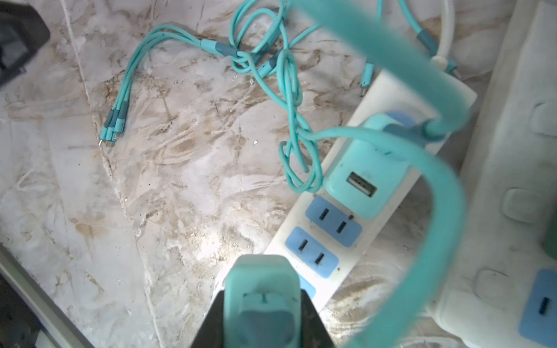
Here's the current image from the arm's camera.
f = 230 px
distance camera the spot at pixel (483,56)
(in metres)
0.155 m.

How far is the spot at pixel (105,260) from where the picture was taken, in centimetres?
23.2 cm, roughly.

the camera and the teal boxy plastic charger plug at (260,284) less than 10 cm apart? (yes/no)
yes

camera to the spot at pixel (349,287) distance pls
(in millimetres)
171 mm from the camera.

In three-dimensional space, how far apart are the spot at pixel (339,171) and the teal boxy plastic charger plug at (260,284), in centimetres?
Close to 8.3 cm.

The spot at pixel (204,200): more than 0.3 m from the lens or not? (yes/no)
no

